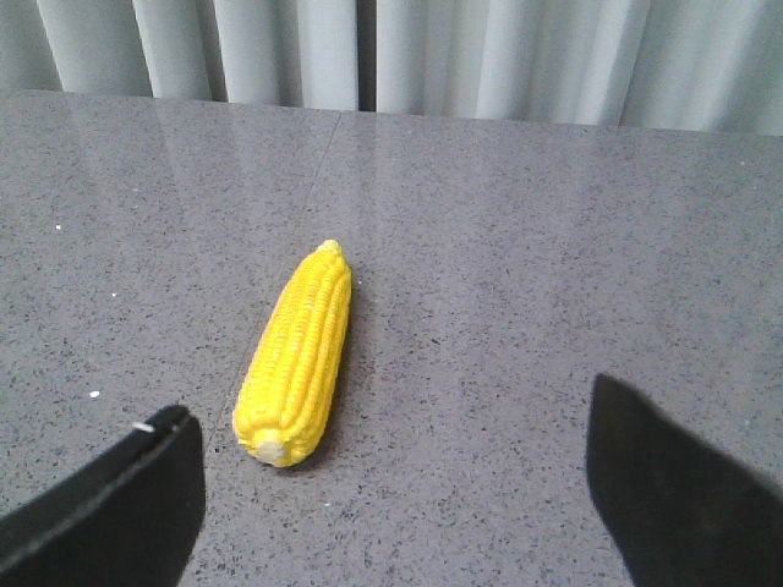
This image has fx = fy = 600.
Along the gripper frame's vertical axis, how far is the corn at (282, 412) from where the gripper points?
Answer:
9.8 centimetres down.
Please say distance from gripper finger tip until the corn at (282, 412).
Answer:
19.7 centimetres.
